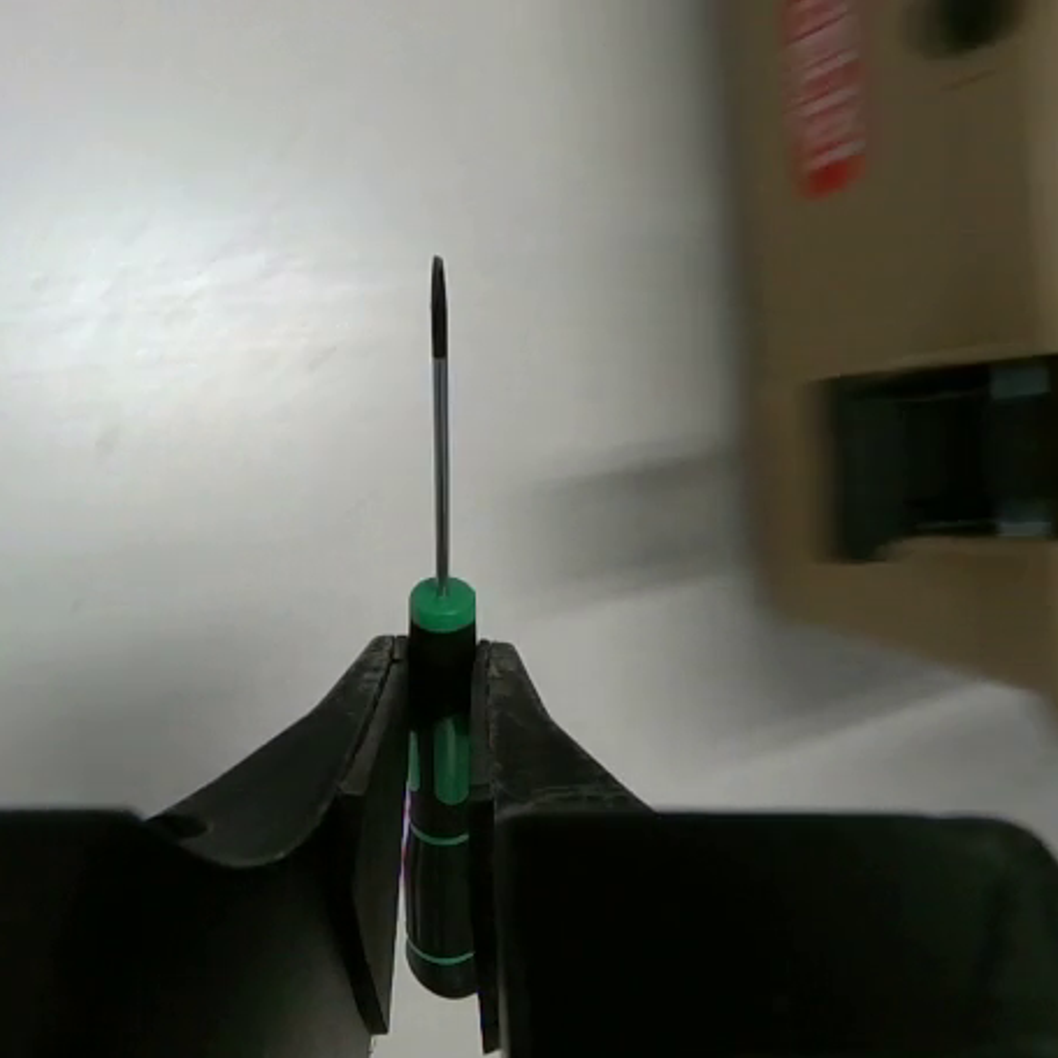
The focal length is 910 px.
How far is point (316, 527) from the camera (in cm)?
34.3
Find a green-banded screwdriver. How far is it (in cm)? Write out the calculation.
Pixel: (439, 636)
Edge pixels: (409, 627), (474, 627)
Size in the image = 474 - 409 = 65 px
True size ≈ 1.0 cm
Depth = focal length · true size / size in the image = 910 · 1.0 / 65 = 14.0 cm
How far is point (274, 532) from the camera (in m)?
0.34
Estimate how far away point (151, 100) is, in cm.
31.0
